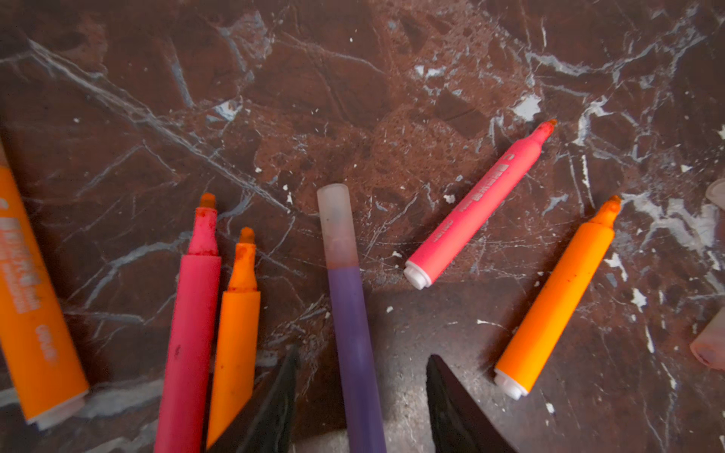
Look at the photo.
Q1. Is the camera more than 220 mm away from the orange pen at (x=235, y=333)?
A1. no

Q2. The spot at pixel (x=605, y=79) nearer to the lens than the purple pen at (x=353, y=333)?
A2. no

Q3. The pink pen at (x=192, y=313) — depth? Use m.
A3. 0.101 m

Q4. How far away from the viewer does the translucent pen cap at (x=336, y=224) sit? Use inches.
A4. 4.6 in

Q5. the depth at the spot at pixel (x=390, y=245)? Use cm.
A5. 13.1 cm

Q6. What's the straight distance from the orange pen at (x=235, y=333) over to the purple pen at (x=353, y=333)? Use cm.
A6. 4.8 cm

